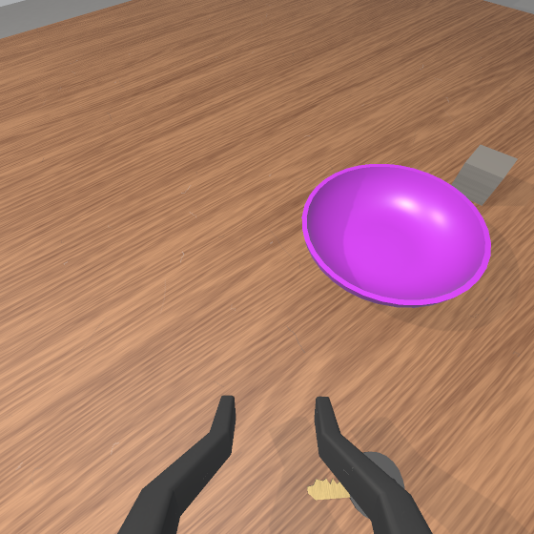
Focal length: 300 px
lateral gap from the jaws to the bowl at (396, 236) ... 8.3 cm to the right
finger alignment to the block ... 14.4 cm to the right, then 8.2 cm up
side shift to align with the point at (25, 214) ... 20.3 cm to the left
hand-cam up/down offset from the tool axis to the bowl ... 4.4 cm up
lateral move to align with the point at (261, 386) ... 0.7 cm to the left
TCP correction for the point at (156, 228) ... 9.0 cm to the left, then 4.2 cm up
in-hand camera vertical offset from the gripper's centerline to the point at (25, 214) ... 4.7 cm up
